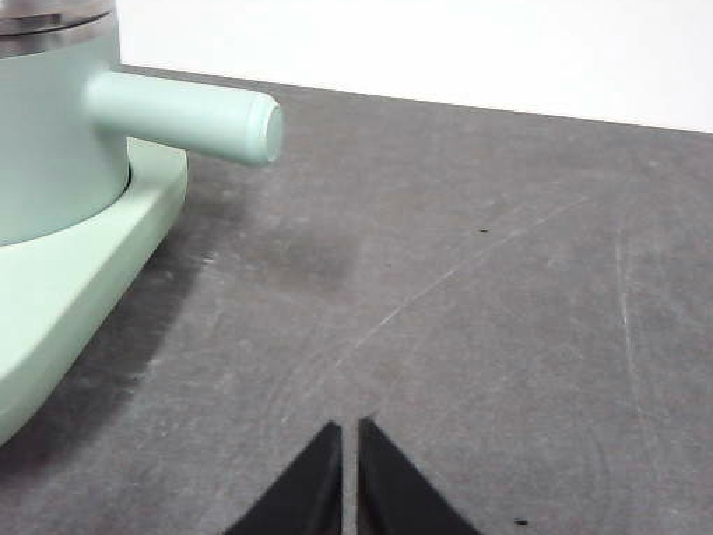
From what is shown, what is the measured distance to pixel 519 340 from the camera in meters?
0.347

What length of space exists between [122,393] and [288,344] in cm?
8.4

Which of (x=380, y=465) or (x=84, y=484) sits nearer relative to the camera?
(x=380, y=465)

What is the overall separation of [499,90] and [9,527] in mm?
612

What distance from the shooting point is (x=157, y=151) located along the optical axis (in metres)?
0.369

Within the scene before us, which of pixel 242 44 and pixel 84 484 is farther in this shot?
pixel 242 44

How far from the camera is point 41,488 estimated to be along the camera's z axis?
237 mm

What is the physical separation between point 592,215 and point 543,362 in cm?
20.1

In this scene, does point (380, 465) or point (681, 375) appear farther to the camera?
point (681, 375)

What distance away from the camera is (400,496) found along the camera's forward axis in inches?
3.50

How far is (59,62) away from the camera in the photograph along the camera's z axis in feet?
0.852

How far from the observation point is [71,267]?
0.267 metres

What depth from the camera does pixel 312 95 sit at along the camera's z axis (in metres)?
0.681

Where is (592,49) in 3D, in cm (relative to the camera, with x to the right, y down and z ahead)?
(23.9, -22.2, 65.7)

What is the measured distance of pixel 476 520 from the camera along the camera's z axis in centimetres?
24.5

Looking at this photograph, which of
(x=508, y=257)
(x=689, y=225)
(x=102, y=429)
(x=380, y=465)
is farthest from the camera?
(x=689, y=225)

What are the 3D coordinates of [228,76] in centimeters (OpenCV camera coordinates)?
(-14.1, -21.1, 70.4)

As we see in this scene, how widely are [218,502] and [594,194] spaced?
0.411 m

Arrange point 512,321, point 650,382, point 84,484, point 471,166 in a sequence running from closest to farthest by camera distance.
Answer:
1. point 84,484
2. point 650,382
3. point 512,321
4. point 471,166

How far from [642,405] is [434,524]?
0.267m

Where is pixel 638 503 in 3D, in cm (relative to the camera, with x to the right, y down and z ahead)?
(11.7, 9.8, 26.1)

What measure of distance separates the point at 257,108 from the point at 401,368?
0.472 feet

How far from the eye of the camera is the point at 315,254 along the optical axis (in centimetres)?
40.4
